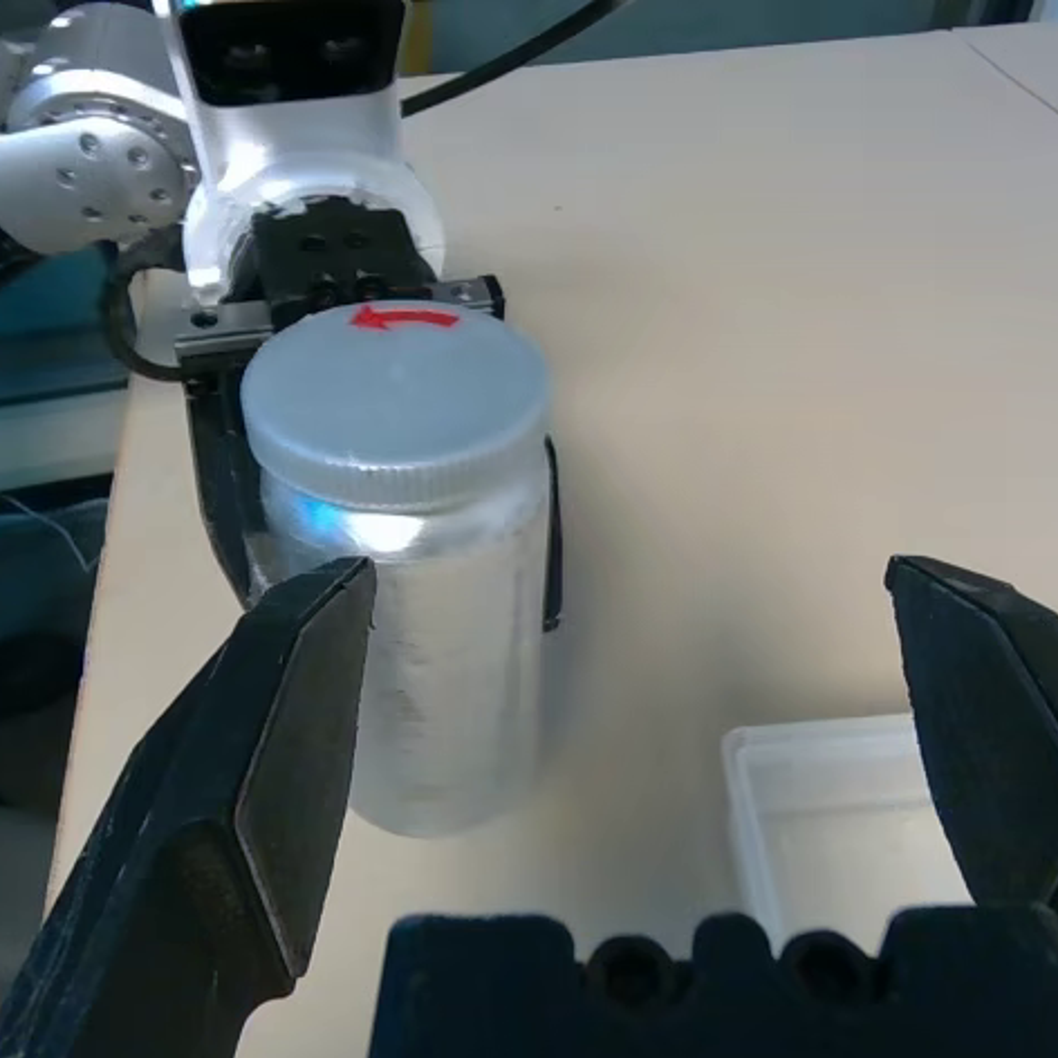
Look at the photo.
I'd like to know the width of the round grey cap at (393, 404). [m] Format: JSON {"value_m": 0.048}
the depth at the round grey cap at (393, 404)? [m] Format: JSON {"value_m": 0.138}
